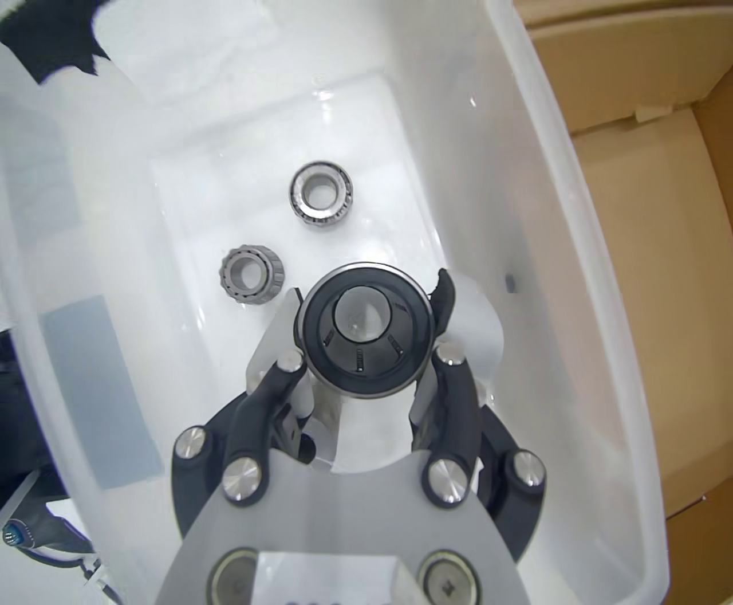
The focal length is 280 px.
### Estimate the camera's range to the spot at <336, 152>. Use m. Just the number.
0.177

### Let me know the depth of the spot at <578, 443>. Use m. Just the number.
0.108

### Distance from the spot at <562, 428> to the spot at <209, 113> (m)? Just the number.
0.271

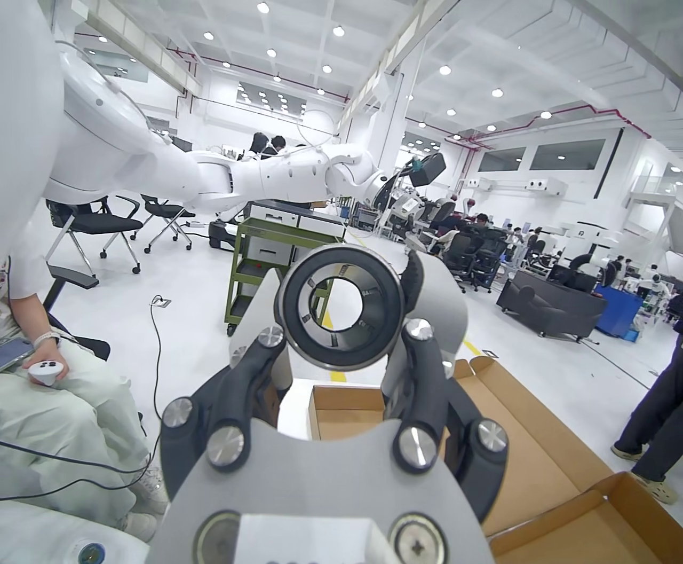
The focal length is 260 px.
### Estimate the camera's range to the spot at <341, 318>. Use m. Just the number.
2.228

### Let me know the depth of the spot at <546, 32>. Use m. Just the number.
2.802

### Distance from the spot at <596, 337> to the spot at <595, 136> (m)? Just the number.
3.926

